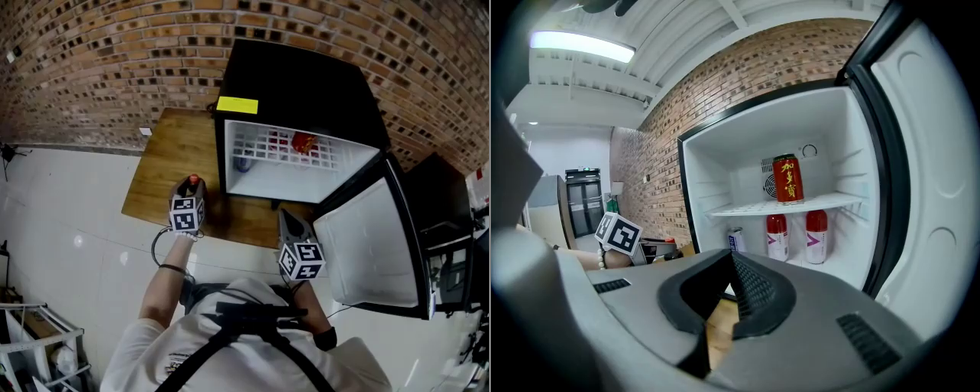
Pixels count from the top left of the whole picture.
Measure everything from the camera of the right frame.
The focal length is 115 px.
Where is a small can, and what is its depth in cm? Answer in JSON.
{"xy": [736, 239], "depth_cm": 33.1}
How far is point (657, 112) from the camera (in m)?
1.192
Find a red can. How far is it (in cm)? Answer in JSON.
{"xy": [787, 178], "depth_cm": 24.1}
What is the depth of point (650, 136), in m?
1.324
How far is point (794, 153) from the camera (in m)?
0.337
